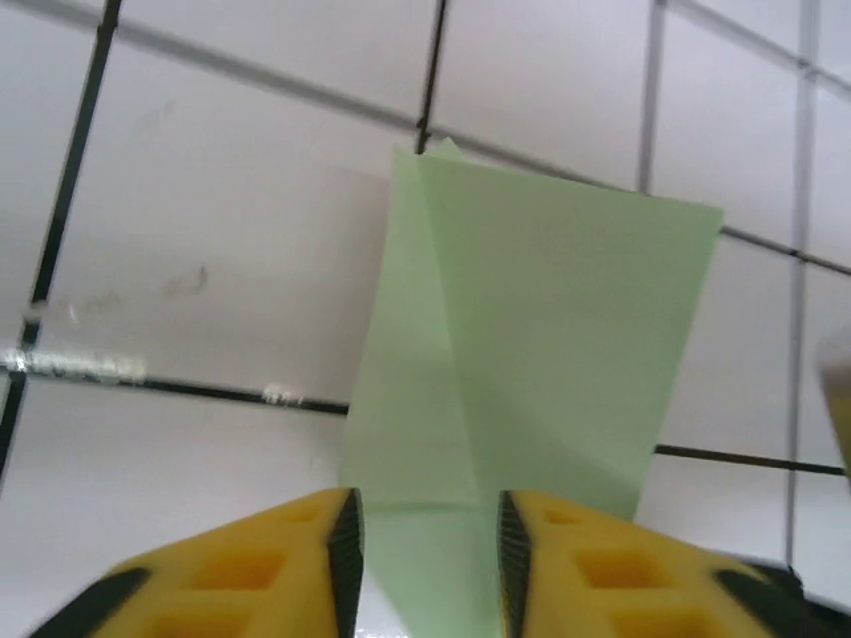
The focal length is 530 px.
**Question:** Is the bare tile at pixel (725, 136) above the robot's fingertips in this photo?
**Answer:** yes

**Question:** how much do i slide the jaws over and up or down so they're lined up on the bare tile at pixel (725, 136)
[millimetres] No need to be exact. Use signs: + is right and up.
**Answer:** [137, 42]

